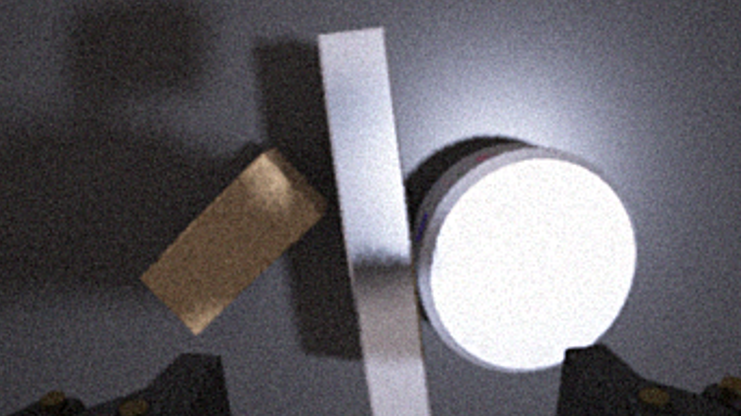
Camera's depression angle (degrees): 80
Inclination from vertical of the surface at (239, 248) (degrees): 90
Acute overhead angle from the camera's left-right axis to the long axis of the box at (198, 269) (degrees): 42
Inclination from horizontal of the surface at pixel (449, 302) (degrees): 1
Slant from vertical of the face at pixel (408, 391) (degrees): 90
